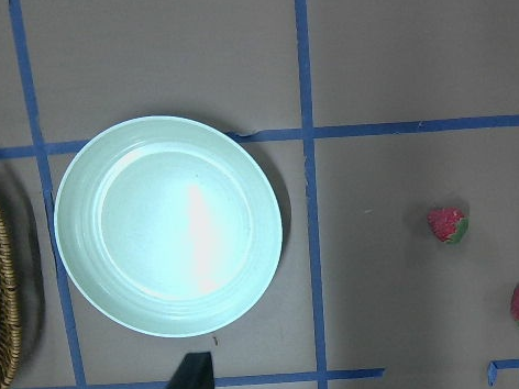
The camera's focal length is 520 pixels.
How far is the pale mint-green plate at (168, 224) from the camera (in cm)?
45.5
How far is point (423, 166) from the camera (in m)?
0.46
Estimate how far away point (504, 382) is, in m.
0.52
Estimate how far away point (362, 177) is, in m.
0.47
